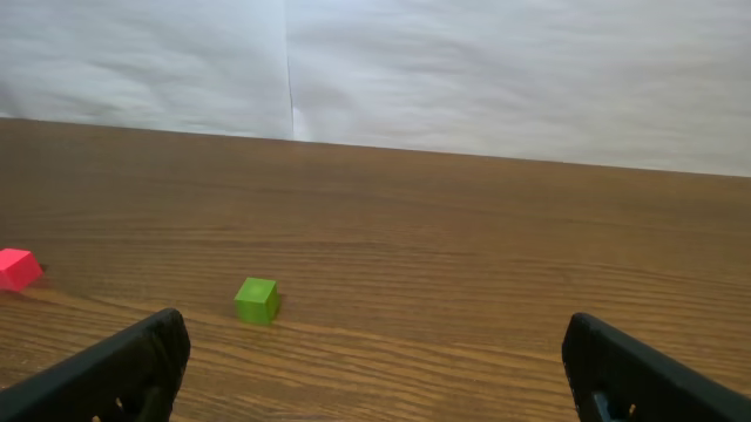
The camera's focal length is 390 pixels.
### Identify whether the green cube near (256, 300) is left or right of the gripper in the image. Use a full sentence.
Relative to my fingers, the green cube near (256, 300) is on my left.

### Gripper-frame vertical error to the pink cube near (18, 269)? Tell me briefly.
Shift 13.2cm down.

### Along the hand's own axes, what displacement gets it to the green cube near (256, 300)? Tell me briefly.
It's 9.6cm left, 12.9cm down and 16.0cm forward.

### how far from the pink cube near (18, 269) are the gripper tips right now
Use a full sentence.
Right now, the pink cube near (18, 269) is 40.3cm from the gripper tips.

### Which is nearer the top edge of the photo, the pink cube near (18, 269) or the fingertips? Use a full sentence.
The pink cube near (18, 269) is nearer the top of the photo than the fingertips.

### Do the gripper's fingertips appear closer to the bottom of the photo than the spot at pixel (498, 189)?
Yes.

